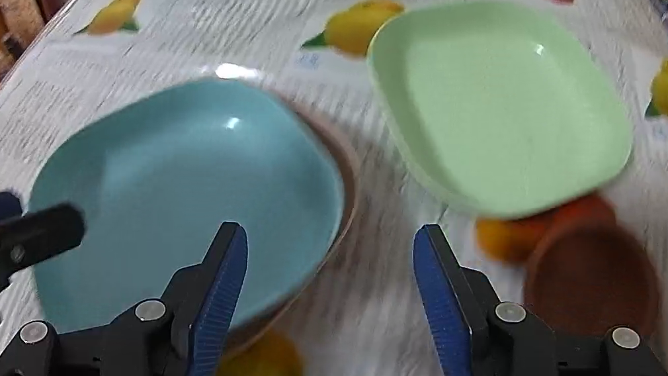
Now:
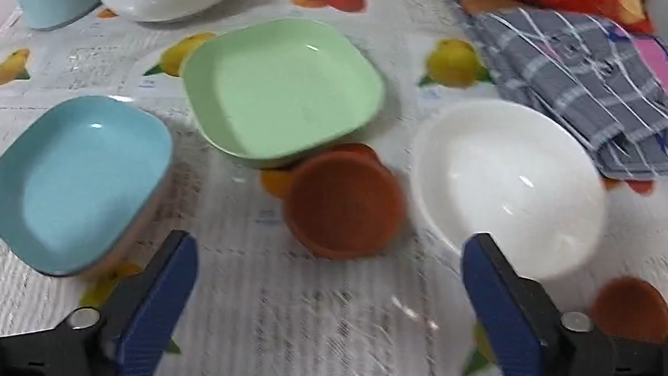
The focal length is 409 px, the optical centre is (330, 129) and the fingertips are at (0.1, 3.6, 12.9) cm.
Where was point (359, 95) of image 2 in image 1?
[602, 127]
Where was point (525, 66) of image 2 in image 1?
out of view
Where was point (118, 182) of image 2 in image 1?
[266, 207]
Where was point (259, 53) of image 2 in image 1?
[465, 42]
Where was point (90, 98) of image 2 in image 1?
[220, 83]
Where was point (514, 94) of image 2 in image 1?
out of view
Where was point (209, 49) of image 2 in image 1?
[400, 26]
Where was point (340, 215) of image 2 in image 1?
[596, 317]
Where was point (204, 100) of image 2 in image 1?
[398, 101]
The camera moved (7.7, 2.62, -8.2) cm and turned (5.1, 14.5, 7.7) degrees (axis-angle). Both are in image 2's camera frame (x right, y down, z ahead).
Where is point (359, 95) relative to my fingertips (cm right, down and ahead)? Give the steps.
In image 1: (602, 127)
Lens distortion: too large to triangulate
Depth by eye ~ 33.1 cm
Right of the camera = (x - centre x) * depth / focal length = (359 - 330) * 33.1 / 409 = 2.3 cm
Down from the camera = (y - centre y) * depth / focal length = (95 - 129) * 33.1 / 409 = -2.8 cm
Offset = (right, down, depth) - fingertips = (2.3, -2.8, 33.1) - (0.1, 3.6, 12.9) = (2.2, -6.4, 20.2) cm
Between the fingers? no
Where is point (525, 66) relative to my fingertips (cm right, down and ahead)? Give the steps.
In image 1: out of view, so can't triangulate
Depth by eye ~ 29.5 cm
Right of the camera ~ 15.4 cm
Down from the camera ~ -5.0 cm
Offset = (right, down, depth) - fingertips = (15.4, -5.0, 29.5) - (0.1, 3.6, 12.9) = (15.3, -8.6, 16.6) cm
Between the fingers? no
